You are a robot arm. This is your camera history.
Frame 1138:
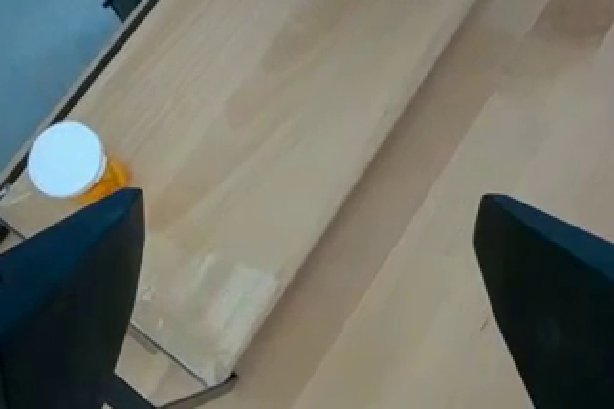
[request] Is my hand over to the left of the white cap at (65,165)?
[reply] no
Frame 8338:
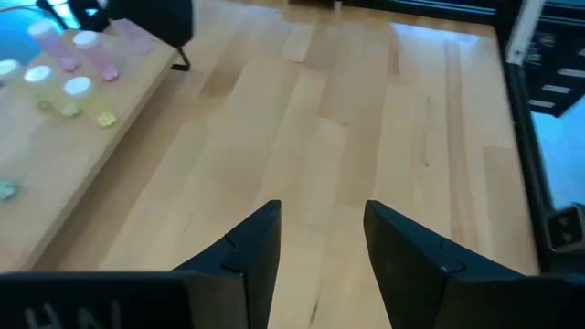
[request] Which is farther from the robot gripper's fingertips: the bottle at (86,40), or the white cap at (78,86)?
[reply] the bottle
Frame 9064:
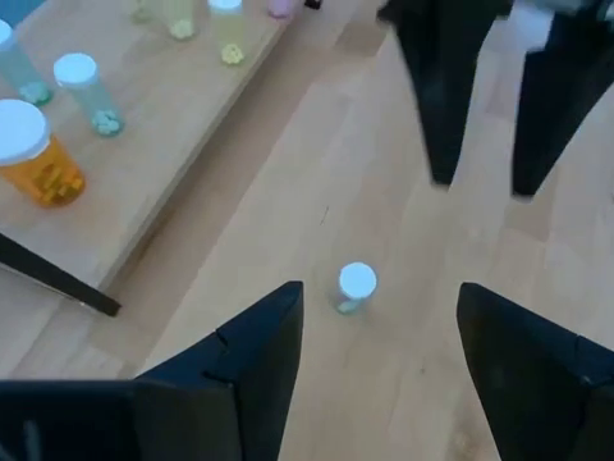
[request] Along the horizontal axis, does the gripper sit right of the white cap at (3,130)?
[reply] yes
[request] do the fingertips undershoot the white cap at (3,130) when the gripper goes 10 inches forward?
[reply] no
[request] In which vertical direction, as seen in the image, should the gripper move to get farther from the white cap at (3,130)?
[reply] down
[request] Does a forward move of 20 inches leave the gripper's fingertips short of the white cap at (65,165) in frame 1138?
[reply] no
